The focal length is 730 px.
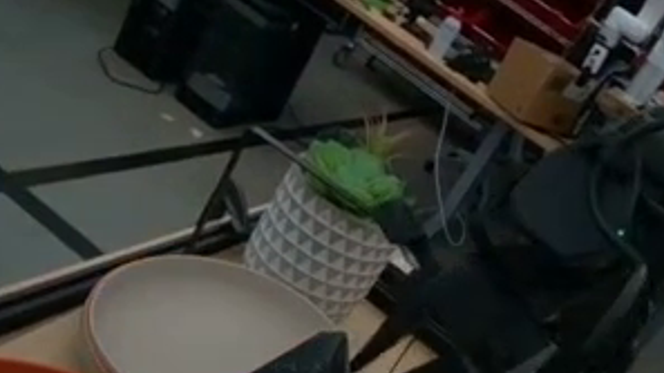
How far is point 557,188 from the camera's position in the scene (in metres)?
0.382

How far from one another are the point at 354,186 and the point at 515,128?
2146mm

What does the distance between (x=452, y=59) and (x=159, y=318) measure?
261.1 centimetres

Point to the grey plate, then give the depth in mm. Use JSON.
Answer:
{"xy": [191, 331], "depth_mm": 570}

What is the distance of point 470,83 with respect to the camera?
2809 mm

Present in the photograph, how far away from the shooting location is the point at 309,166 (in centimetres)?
69.3

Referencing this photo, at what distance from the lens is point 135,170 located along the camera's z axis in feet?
8.589

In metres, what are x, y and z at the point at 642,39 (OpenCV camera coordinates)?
(1.070, -0.517, 2.391)

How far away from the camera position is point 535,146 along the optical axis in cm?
269.7

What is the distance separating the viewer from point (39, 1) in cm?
340.7

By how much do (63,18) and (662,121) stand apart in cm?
327.7

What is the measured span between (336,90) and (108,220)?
80.96 inches

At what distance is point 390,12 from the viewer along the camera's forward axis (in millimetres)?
3175

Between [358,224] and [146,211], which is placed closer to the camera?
[358,224]

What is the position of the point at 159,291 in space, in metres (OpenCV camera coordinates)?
(-0.130, 0.083, 0.593)

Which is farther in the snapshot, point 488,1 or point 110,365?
point 488,1

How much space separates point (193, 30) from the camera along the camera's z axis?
3.227 meters

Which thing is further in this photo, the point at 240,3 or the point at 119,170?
the point at 240,3
